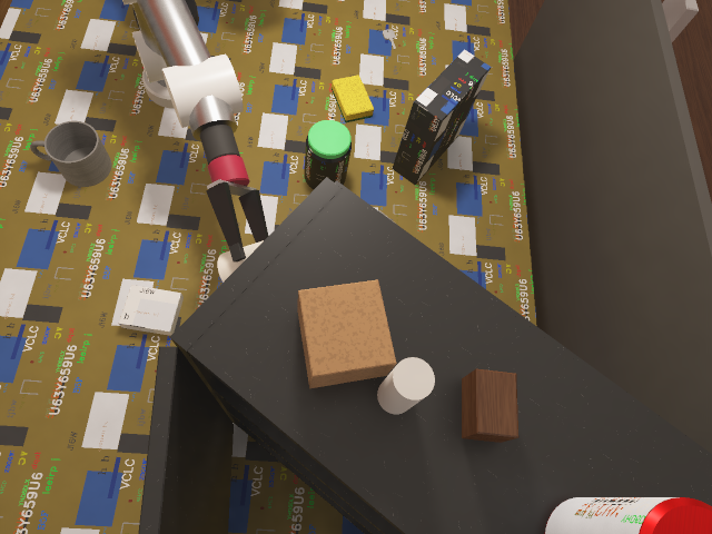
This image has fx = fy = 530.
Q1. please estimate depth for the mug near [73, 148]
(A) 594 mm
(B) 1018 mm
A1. (B)

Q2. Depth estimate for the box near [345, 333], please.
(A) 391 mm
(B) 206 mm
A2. (A)

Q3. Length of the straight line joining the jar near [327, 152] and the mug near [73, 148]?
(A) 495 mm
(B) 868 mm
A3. (A)

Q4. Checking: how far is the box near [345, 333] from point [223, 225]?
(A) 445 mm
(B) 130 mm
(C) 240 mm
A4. (A)

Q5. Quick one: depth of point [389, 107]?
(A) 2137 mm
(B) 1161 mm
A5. (B)

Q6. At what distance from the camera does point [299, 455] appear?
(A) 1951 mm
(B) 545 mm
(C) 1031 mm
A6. (B)

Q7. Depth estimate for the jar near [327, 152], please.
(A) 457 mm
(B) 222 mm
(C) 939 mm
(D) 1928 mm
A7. (C)

